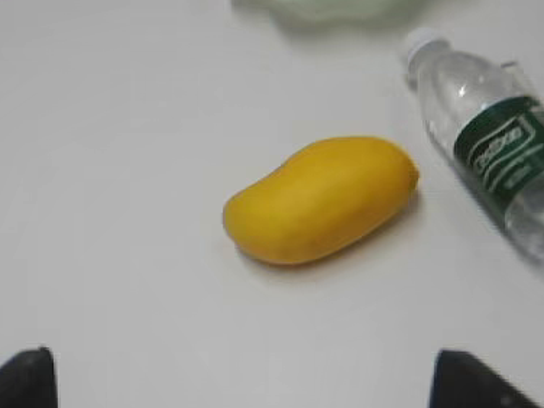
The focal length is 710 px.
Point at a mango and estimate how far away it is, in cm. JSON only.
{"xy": [340, 185], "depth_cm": 40.6}
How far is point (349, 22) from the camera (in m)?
0.554
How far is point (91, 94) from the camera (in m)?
0.571
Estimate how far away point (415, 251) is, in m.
0.427
